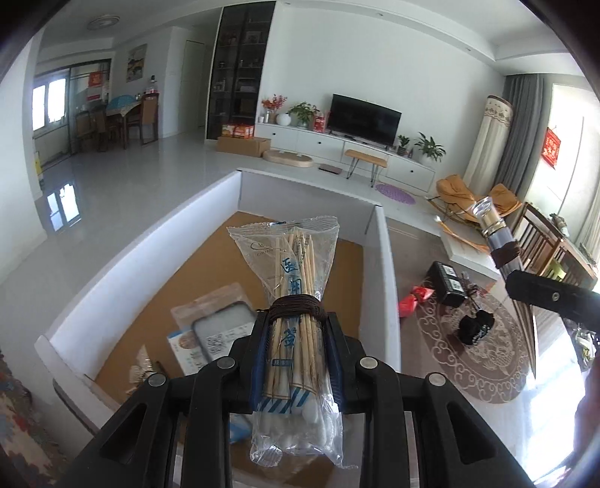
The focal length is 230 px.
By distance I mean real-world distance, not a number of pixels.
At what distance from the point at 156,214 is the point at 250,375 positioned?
1.878 metres

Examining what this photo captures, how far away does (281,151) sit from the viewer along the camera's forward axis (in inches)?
109.58

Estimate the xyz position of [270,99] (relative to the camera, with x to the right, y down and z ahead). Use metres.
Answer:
(-0.315, -2.190, 2.583)

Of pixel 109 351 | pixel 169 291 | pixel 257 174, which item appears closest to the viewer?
pixel 109 351

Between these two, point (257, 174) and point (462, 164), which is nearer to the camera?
point (257, 174)

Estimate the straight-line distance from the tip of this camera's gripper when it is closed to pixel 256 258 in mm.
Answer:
48

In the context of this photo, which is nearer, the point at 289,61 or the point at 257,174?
the point at 257,174

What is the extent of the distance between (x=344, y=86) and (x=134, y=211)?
9.075ft

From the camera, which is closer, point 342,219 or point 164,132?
point 342,219

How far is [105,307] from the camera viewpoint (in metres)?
0.204

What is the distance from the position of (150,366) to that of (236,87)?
3494mm

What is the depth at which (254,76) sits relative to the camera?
93.37 inches

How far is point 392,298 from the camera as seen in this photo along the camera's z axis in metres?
0.239

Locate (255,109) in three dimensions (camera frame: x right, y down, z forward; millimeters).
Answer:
(-534, -2077, 2654)

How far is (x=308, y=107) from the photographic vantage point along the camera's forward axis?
8.351 ft

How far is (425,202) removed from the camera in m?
2.454

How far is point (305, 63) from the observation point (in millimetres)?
2215

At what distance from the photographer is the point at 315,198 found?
460 millimetres

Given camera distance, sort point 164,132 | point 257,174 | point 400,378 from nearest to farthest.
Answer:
point 400,378, point 257,174, point 164,132

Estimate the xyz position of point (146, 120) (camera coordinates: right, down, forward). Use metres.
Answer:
(-2.549, -2.411, 2.840)

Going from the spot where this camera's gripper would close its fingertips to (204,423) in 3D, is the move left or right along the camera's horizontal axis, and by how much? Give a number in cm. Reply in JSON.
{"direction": "left", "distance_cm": 2.5}

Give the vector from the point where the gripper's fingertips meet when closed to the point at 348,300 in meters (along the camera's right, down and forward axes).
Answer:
(0.089, 0.031, 0.235)

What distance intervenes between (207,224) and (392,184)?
2.803m

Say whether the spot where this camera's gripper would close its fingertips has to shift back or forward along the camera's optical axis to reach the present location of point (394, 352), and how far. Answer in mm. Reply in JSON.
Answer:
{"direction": "forward", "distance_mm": 58}

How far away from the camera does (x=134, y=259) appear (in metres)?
0.244

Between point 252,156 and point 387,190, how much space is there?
172.0 cm

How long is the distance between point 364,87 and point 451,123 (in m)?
1.219
